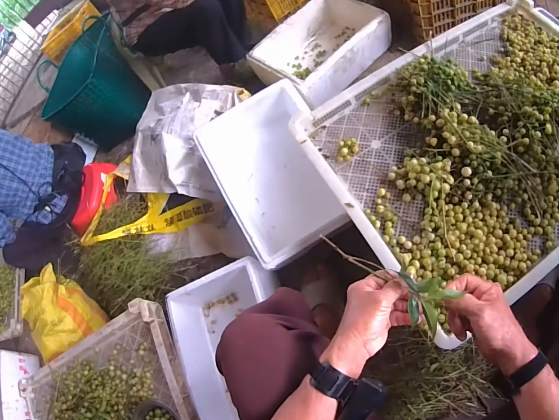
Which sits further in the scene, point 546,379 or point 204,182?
point 204,182

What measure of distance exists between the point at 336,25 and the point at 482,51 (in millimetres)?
690

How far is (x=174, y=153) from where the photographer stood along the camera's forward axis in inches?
40.40

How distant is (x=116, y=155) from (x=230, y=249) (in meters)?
0.963

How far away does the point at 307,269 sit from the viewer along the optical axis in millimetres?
1007

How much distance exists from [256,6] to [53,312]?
1485mm

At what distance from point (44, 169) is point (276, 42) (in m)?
0.984

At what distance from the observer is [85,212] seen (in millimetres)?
1206

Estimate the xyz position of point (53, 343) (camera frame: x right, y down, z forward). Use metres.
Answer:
(-0.778, 0.426, 0.919)

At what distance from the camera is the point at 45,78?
9.471ft

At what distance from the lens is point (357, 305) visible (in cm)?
42.2

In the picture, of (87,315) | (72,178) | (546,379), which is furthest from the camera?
(72,178)

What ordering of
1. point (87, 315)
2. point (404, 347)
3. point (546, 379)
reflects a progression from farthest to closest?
point (87, 315) → point (404, 347) → point (546, 379)

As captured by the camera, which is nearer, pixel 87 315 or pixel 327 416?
pixel 327 416

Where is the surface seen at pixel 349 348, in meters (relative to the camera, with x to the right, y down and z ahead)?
(0.086, 0.172, 0.400)

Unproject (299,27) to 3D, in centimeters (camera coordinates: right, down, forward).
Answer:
(6.3, -70.4, 120.4)

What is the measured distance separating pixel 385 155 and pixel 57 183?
1.110m

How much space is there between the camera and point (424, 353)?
746mm

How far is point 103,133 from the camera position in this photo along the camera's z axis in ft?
5.120

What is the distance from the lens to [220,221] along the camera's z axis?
3.922 feet

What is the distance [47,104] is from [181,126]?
0.908m

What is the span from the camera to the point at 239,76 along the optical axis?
1360mm

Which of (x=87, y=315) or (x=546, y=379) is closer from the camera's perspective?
(x=546, y=379)
